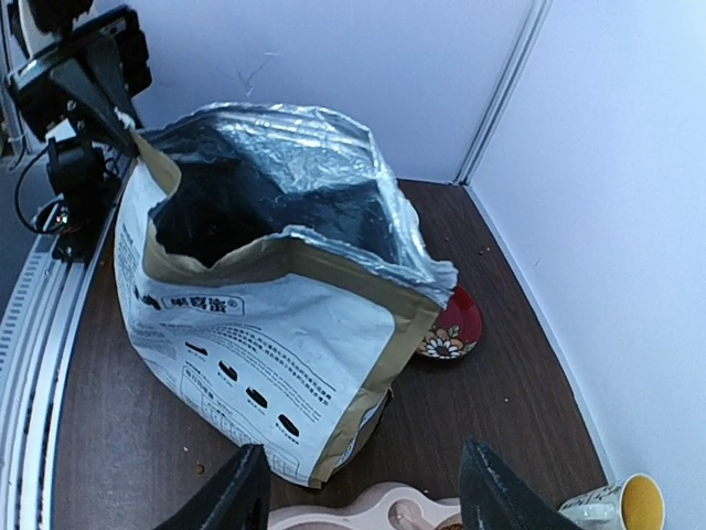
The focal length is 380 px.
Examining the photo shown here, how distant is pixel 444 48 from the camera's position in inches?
24.76

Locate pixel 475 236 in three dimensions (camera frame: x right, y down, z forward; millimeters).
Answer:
(229, -50, 706)

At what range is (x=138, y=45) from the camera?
20.9 centimetres

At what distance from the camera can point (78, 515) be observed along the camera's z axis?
244 mm

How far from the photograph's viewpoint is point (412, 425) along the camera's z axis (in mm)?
419

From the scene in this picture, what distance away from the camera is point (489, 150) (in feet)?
2.56

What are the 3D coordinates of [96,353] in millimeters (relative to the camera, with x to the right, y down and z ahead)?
(-319, 111, 370)

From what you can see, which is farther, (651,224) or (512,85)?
(512,85)

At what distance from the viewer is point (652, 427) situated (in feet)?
1.24

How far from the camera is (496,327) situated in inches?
21.91

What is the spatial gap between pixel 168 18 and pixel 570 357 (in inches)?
35.31

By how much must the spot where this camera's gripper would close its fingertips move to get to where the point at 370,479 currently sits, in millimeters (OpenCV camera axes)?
(11, 183, 270)

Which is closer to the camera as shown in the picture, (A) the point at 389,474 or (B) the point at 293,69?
(A) the point at 389,474

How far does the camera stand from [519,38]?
0.62m

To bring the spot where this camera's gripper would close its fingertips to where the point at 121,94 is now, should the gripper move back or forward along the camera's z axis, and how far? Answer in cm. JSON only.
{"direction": "forward", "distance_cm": 8.1}

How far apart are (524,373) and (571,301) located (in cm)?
15.7

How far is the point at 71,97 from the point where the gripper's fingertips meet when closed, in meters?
0.24

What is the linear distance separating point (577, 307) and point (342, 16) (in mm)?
638

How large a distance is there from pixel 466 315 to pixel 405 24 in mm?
519

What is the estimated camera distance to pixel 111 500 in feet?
0.88

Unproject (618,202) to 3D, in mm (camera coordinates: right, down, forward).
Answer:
(395, -91, 470)

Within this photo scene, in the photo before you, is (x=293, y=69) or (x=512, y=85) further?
(x=512, y=85)

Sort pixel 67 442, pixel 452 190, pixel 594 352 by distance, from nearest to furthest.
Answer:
pixel 67 442 < pixel 594 352 < pixel 452 190

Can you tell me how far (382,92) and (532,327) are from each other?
51.5cm

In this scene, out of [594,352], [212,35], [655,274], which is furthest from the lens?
[212,35]

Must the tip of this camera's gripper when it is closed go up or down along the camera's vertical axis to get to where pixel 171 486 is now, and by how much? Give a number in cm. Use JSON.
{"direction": "down", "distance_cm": 17.4}

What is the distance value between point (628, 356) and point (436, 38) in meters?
0.64
